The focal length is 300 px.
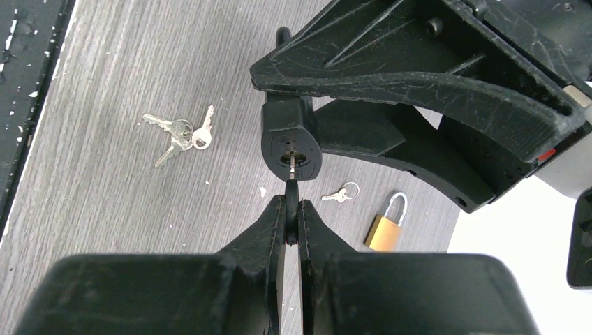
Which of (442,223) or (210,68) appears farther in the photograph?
(442,223)

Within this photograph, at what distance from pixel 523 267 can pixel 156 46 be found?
694 millimetres

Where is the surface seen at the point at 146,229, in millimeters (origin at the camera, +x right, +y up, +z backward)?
(-129, -52, -257)

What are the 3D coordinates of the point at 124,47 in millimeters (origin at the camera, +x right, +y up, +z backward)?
(-127, 89, -220)

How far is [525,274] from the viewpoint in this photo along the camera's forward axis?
22.12 inches

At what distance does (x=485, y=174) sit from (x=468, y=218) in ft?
1.906

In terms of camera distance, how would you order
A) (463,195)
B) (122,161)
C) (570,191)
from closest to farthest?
(570,191) → (463,195) → (122,161)

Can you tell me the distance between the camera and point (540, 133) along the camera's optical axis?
92 mm

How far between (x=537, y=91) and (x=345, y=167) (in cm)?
30.1

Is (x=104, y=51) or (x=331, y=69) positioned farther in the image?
(x=104, y=51)

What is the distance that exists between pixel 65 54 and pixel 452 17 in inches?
9.16

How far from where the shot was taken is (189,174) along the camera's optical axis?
270mm

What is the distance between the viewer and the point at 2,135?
19.0 cm

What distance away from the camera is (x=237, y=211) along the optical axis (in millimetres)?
308

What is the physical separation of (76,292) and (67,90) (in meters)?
0.230

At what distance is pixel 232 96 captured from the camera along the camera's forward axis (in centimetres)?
28.0

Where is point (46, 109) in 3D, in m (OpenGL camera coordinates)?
(-0.169, 0.039, -0.200)

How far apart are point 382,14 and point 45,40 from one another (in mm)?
211

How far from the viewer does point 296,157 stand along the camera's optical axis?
0.150m

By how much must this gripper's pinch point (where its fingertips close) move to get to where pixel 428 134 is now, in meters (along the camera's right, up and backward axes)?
(0.079, 0.037, -0.026)

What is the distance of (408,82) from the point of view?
0.111 metres

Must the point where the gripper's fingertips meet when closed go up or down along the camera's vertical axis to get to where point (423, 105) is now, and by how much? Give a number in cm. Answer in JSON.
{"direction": "up", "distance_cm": 4.2}

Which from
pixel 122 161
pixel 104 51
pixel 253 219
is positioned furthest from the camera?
pixel 253 219

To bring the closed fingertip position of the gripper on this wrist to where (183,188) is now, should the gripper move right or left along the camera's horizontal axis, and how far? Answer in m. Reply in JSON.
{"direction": "left", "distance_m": 0.099}

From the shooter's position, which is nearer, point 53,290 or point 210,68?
point 53,290

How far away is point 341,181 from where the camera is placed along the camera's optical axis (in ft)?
1.293

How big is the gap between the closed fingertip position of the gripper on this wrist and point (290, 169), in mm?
17
